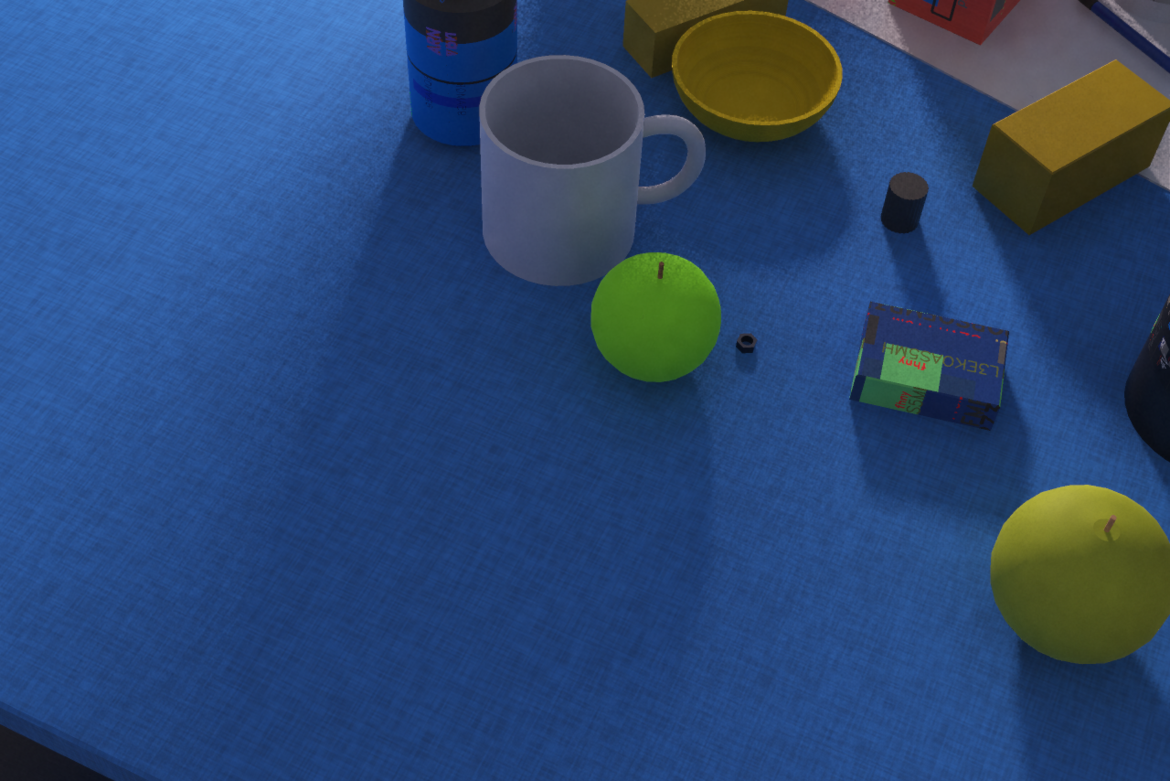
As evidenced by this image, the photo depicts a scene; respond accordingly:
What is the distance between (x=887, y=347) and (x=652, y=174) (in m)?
0.186

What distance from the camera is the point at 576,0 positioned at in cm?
99.9

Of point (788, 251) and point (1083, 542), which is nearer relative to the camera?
point (1083, 542)

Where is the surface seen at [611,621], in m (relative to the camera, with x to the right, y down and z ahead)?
(0.013, 0.108, 0.728)

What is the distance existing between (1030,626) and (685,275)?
0.776 ft

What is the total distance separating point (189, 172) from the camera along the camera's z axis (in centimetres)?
89.5

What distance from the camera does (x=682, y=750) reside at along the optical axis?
0.690 m

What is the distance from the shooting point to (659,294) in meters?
0.771

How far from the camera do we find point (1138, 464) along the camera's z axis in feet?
2.601

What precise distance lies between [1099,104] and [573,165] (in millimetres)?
315

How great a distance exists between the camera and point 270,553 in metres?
0.744

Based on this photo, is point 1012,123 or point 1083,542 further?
point 1012,123

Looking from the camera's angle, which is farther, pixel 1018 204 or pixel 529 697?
pixel 1018 204

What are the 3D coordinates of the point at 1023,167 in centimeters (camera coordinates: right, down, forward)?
(24.3, -12.3, 86.2)

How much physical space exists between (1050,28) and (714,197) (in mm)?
272

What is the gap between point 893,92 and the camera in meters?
0.956

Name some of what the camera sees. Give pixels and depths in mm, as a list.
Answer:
- block (1071, 145): 859 mm
- mug (576, 200): 800 mm

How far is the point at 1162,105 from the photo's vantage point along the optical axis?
2.890 ft
